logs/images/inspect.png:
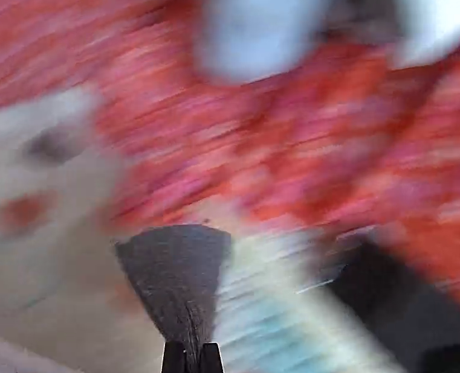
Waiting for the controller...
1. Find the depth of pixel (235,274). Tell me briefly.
30.4cm, roughly.
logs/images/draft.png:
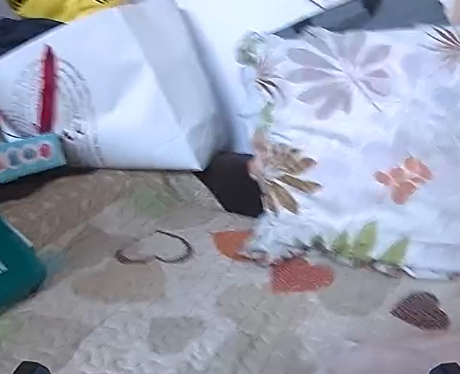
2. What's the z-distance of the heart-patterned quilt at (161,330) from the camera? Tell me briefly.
I'd estimate 41.9cm.
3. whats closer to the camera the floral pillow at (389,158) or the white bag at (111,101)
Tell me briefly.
The floral pillow is nearer the lens.
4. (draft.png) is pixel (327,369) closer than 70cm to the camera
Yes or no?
Yes.
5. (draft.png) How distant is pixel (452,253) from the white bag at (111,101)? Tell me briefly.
About 58.1cm, straight-line.
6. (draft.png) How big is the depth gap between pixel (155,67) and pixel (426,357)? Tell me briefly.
41.3cm more distance.
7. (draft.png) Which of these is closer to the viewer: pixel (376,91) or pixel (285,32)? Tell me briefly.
Pretty sure it's pixel (376,91).
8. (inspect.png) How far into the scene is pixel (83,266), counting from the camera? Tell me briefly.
29.8cm.
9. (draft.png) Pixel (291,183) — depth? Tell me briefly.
Approximately 62.9cm.
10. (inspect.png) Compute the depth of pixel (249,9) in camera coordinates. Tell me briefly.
27.4cm.
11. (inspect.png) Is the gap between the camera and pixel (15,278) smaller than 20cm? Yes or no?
No.
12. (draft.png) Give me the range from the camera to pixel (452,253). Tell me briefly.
Pixel (452,253) sits about 53.4cm away.
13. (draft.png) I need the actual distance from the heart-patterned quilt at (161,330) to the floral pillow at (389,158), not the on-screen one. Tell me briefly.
They're about 38.3cm apart.
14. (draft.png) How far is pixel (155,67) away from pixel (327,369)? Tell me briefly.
Somewhere around 58.8cm.
